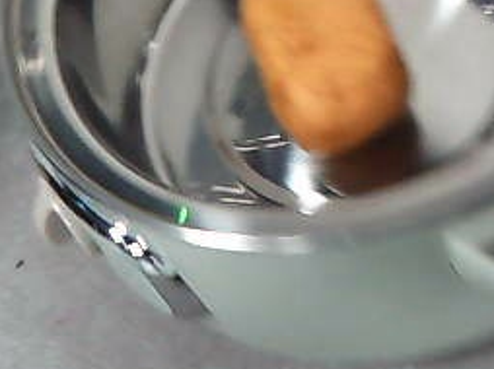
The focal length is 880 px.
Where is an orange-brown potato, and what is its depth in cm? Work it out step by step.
Pixel: (325, 51)
Opposite edges: (261, 74), (386, 25)
Span in the image = √((386 − 261)² + (74 − 25)²) = 134 px
Physical span ≈ 4.8 cm
Depth = focal length × physical span / span in the image = 880 × 4.8 / 134 = 31.5 cm
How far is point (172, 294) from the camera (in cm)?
31.7
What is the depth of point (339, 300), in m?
0.280
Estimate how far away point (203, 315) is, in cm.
33.4
